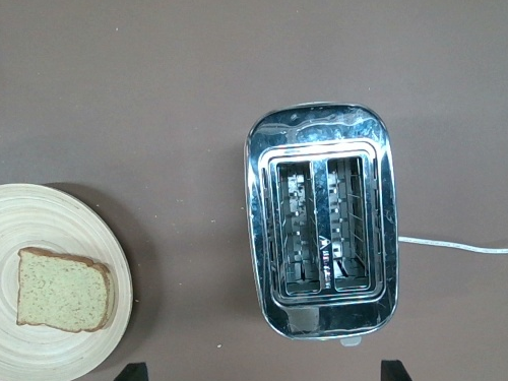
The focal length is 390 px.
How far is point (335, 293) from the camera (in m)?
0.42
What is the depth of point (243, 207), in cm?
58.6
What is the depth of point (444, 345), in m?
0.61
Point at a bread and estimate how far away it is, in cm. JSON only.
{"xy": [66, 294], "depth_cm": 56.8}
